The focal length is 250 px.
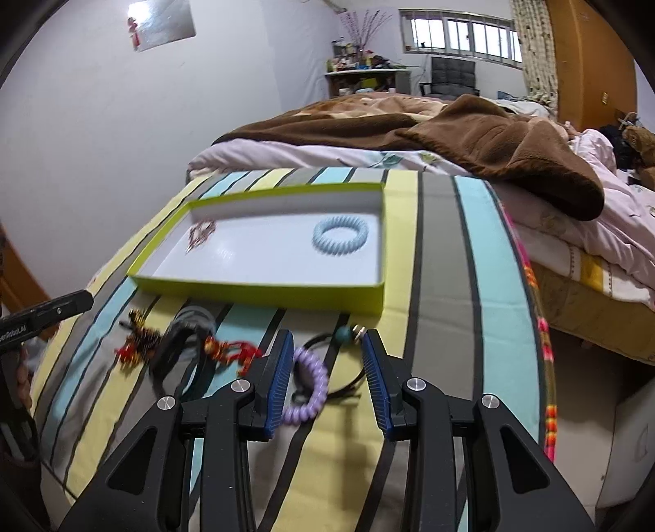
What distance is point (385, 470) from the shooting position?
107 millimetres

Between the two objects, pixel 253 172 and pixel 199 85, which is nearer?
pixel 253 172

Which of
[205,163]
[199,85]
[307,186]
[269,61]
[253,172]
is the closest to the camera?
[307,186]

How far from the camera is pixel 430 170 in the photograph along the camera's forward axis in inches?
17.31

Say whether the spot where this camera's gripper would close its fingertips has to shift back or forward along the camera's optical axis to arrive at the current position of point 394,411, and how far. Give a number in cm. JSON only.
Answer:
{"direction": "back", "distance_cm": 6.1}

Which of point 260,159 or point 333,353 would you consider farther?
point 260,159

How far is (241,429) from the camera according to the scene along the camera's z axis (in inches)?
2.47

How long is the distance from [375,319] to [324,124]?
27.48 inches

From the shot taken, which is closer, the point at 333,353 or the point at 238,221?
the point at 333,353

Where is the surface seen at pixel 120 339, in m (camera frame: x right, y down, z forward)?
(-0.223, 0.070, 0.199)

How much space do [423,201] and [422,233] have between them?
66 mm

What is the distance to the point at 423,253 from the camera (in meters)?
0.22

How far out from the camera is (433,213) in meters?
0.27

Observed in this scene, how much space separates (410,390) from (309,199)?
0.26 m

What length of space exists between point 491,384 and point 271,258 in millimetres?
220

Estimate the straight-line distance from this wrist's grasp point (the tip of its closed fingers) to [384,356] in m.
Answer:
0.04

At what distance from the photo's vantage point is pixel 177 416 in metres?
0.06

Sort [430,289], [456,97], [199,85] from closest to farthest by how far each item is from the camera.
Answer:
[430,289]
[199,85]
[456,97]

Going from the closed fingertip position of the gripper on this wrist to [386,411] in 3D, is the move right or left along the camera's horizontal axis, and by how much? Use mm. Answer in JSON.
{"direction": "right", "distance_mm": 18}

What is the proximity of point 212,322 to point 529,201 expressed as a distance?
0.55 m

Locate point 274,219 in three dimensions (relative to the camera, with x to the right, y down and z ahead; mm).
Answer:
(-61, -66, 294)

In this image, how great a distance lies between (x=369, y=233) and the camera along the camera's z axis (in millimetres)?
251

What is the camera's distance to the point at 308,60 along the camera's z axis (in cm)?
162.8

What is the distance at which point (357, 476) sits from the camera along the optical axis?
0.11 metres

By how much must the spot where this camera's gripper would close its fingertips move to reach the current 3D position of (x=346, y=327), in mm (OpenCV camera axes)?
(13, -1, 40)

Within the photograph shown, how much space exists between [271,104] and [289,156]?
55.63 inches

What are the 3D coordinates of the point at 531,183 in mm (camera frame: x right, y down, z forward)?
(381, -169, 327)
